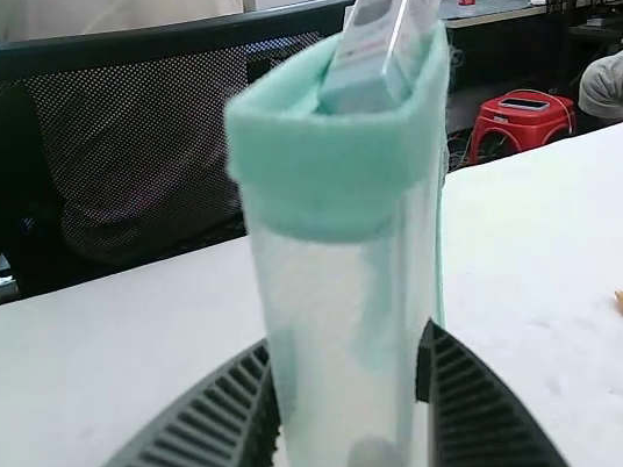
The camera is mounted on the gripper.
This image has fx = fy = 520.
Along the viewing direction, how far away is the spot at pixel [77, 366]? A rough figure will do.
0.38 m
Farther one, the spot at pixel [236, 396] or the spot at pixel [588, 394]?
The spot at pixel [588, 394]
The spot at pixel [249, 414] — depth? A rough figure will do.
0.10 m
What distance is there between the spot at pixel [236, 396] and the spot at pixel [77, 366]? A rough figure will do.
0.32 m
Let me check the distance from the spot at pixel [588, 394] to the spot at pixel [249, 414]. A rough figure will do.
0.28 m
